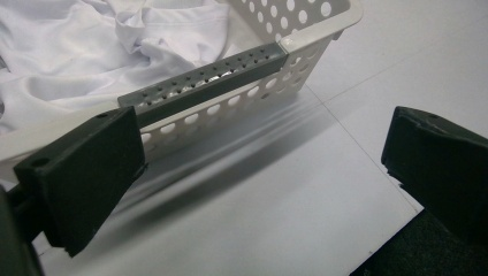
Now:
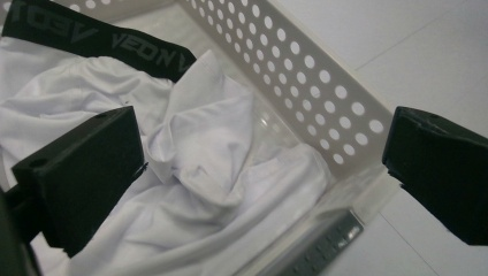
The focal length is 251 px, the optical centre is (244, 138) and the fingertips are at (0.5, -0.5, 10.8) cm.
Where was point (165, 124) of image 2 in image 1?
[137, 11]
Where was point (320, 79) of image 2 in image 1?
out of view
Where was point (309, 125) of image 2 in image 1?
[276, 35]
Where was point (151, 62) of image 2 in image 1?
out of view
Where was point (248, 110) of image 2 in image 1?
[221, 20]
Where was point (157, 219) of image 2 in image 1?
[119, 81]
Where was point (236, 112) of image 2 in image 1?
[210, 19]
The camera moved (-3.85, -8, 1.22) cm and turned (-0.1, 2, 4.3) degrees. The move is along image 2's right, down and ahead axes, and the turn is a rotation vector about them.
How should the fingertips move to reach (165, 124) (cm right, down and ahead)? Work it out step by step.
Same point in image 1: (137, 11)
Lens distortion: small
With the camera's turn undone = (137, 11) rotated by (0.1, -2, -4.3) degrees = (117, 17)
Shift in y = 17 - 124 = -107 px
Pixels from centre = 17 - 138 = -121 px
Depth = (focal length * move down - pixels from centre * move ahead) / shift = (251 * (-8) - (-121) * 1.22) / (-107) = (-2008 - (-147.62)) / (-107) = -1860.38 / (-107) = 17.4 cm
Right of the camera = (x - centre x) * depth / focal length = (165 - 244) * 17.4 / 251 = -5.5 cm
Down from the camera = (y - centre y) * depth / focal length = (124 - 138) * 17.4 / 251 = -1.0 cm
Offset = (right, down, depth) - fingertips = (-5.5, -1.0, 17.4) - (0.5, -0.5, 10.8) = (-6.0, -0.5, 6.6) cm
Between the fingers? no
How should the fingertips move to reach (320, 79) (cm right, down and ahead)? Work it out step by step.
Same point in image 1: out of view, so can't triangulate
Depth by eye ~ 16.9 cm
Right of the camera = (x - centre x) * depth / focal length = (320 - 244) * 16.9 / 251 = 5.1 cm
Down from the camera = (y - centre y) * depth / focal length = (79 - 138) * 16.9 / 251 = -4.0 cm
Offset = (right, down, depth) - fingertips = (5.1, -4.0, 16.9) - (0.5, -0.5, 10.8) = (4.6, -3.5, 6.1) cm
Between the fingers? no
